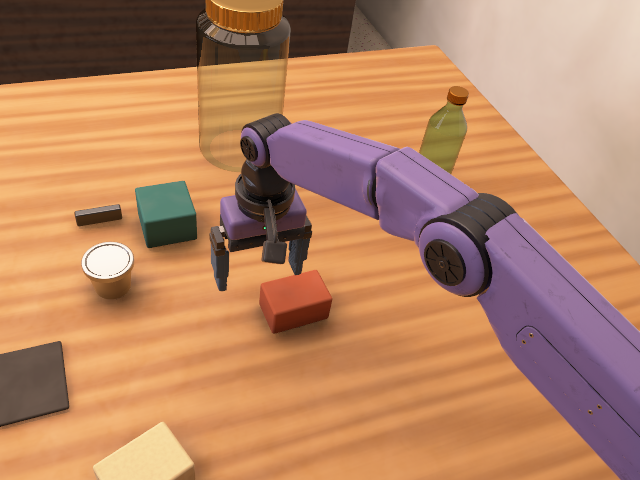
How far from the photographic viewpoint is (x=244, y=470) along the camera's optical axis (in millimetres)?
734

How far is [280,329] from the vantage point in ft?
2.847

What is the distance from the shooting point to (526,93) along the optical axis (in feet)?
7.243

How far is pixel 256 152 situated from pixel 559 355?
0.357 metres

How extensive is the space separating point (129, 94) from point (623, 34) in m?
1.422

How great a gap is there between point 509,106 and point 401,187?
78.16 inches

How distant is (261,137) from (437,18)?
225.8 centimetres

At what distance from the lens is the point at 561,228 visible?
1104 millimetres

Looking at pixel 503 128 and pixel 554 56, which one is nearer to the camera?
pixel 503 128

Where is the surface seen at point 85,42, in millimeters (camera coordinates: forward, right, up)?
(2259, -871, 734)

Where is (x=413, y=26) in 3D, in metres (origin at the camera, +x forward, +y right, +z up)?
(2.831, 0.435, 0.994)

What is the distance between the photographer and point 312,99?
1.289 m

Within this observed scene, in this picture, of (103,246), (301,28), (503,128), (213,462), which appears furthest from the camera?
(301,28)

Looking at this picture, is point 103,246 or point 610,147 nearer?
point 103,246

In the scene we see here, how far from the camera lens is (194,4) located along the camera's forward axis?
230.6 centimetres

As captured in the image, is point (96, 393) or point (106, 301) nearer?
point (96, 393)

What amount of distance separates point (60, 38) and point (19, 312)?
66.47 inches

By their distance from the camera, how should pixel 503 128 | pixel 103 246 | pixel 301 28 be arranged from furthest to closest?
pixel 301 28, pixel 503 128, pixel 103 246

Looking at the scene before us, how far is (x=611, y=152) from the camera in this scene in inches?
74.81

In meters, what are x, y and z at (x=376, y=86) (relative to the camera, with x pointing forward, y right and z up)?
(1.354, 0.126, 0.342)

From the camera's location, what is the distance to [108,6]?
219.5 centimetres

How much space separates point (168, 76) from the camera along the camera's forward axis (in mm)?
1282

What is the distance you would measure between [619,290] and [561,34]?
4.196 ft
